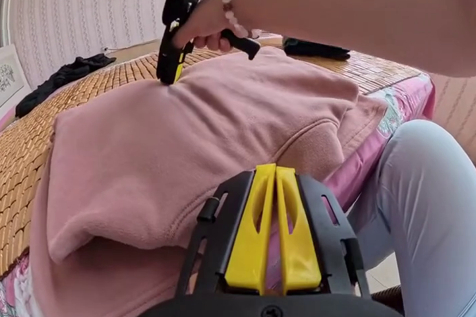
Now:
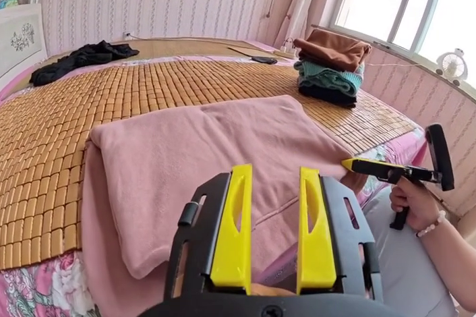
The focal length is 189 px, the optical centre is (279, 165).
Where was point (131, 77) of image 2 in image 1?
[106, 78]
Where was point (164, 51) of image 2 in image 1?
[141, 52]
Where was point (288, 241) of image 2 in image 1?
hidden
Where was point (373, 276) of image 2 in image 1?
on the gripper
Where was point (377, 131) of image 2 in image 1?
[380, 76]
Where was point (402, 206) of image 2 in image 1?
moved
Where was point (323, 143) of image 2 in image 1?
[319, 79]
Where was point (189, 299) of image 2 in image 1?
on the gripper
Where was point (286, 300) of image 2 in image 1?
on the gripper
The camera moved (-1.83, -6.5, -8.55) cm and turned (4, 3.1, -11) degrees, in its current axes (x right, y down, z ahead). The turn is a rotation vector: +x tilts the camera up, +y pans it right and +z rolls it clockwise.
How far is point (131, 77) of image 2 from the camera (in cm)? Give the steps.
Same point in image 1: (106, 78)
Lens distortion: too large to triangulate
Depth by eye ≈ 55.3 cm
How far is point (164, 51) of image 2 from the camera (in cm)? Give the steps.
Same point in image 1: (141, 52)
Lens distortion: too large to triangulate
Depth by eye ≈ 94.7 cm
